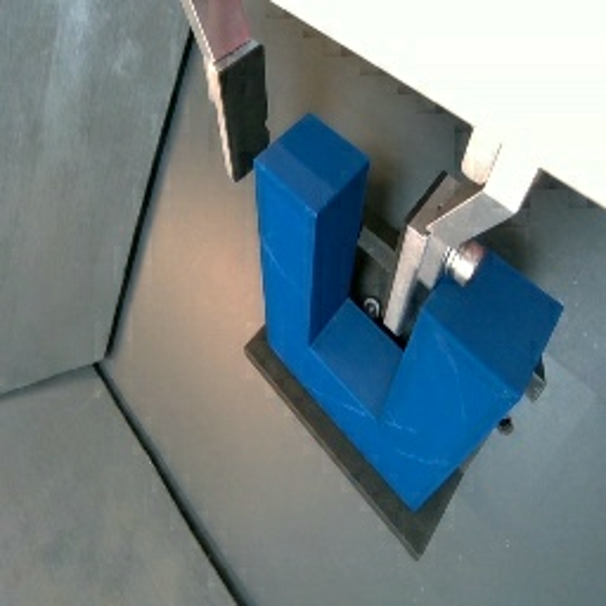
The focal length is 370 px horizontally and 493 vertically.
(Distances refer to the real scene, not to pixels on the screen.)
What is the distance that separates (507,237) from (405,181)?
2.12 inches

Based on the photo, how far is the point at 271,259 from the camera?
158 mm

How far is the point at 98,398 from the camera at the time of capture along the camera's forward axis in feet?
1.122

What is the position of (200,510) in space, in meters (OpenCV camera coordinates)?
(-0.078, 0.126, 0.298)

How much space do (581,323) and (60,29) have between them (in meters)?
0.335

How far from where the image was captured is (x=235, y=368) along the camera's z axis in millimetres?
268

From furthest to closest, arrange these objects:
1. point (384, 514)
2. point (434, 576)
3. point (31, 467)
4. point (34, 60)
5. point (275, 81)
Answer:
point (31, 467)
point (34, 60)
point (275, 81)
point (434, 576)
point (384, 514)

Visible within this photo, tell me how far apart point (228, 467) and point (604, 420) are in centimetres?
22.7

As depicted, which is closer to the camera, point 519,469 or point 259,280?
point 519,469

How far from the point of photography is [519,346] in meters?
0.100

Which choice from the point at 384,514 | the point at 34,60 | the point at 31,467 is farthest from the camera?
the point at 31,467

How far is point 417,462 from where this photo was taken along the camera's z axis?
0.488ft

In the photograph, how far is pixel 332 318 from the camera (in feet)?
0.589

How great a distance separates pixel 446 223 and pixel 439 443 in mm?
63

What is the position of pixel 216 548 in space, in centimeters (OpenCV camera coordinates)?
(-6.3, 14.6, 29.0)

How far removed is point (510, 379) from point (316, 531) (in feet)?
0.590

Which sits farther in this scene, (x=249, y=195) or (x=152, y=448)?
(x=152, y=448)

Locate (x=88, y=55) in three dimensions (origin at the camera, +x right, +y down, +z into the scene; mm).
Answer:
(-146, -131, 257)

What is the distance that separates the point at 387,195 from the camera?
0.663 ft

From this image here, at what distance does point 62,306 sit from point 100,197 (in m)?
0.085

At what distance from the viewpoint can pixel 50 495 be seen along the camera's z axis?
0.308m

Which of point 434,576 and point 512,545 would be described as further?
point 434,576

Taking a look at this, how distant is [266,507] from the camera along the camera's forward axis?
261 mm
